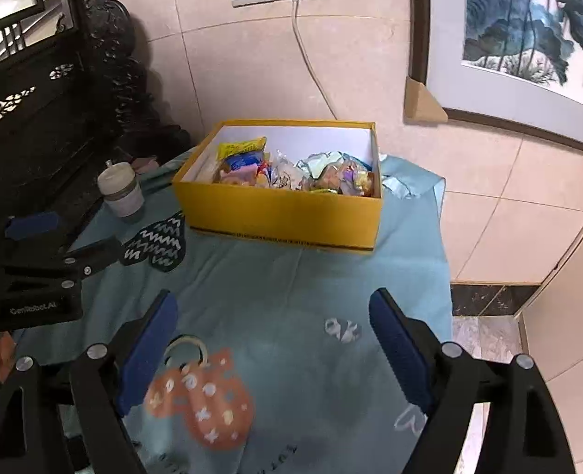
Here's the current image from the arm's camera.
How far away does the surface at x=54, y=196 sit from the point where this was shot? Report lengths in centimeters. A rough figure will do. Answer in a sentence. The surface at x=54, y=196 sits 42 cm from the camera.
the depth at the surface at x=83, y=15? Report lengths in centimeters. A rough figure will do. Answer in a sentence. In camera coordinates, the surface at x=83, y=15 has a depth of 34 cm.
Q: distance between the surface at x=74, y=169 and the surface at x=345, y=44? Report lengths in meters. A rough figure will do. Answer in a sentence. The distance separating the surface at x=74, y=169 and the surface at x=345, y=44 is roughly 0.62 m.
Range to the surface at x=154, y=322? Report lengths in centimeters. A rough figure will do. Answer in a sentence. Measured from the camera, the surface at x=154, y=322 is 9 cm away.
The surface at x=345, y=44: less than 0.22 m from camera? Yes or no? no
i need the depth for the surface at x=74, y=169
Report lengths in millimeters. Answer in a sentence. The surface at x=74, y=169 appears at a camera distance of 470 mm.
